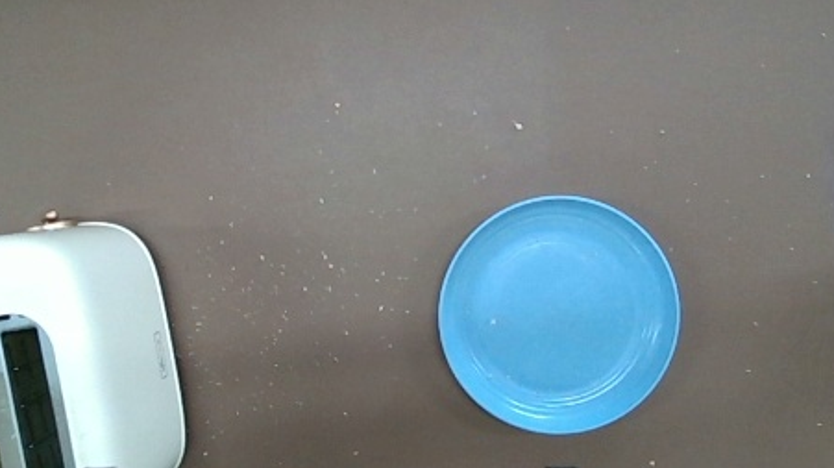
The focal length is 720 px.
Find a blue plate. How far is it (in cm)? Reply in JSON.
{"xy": [561, 306], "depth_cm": 60.5}
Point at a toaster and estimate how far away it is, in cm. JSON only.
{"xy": [54, 304], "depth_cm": 45.9}
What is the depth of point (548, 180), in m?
0.611
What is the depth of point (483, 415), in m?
0.616
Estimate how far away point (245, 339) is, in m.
0.619
